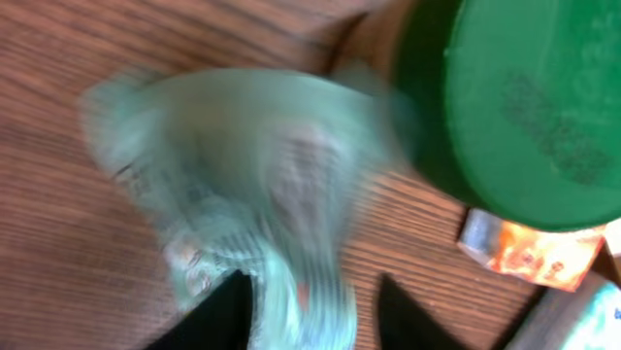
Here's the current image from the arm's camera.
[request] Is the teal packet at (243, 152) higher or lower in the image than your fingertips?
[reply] Higher
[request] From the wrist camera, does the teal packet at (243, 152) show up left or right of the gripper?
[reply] left
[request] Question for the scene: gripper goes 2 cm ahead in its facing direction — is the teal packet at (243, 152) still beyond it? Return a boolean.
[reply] True
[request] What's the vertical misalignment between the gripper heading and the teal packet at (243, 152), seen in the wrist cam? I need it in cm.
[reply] up by 3
